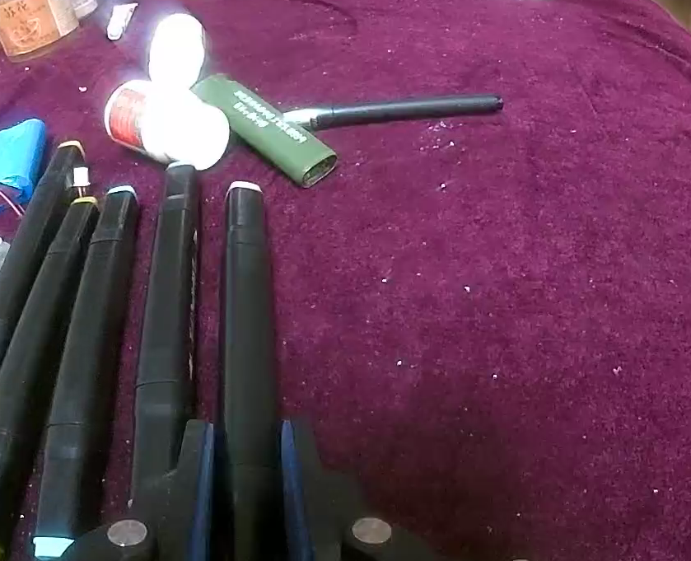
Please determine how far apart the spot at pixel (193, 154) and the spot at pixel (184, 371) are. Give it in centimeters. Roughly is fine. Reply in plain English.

Straight-line distance, the spot at pixel (193, 154) to the spot at pixel (184, 371): 11 cm.

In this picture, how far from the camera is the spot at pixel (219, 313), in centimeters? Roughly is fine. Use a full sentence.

The spot at pixel (219, 313) is at a depth of 16 cm.

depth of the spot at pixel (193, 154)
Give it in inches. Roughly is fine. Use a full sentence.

The estimated depth of the spot at pixel (193, 154) from the camera is 8 in.

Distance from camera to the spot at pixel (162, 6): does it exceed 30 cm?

yes

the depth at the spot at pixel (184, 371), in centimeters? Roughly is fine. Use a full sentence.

The distance from the camera to the spot at pixel (184, 371) is 13 cm.

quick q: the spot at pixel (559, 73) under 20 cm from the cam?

no

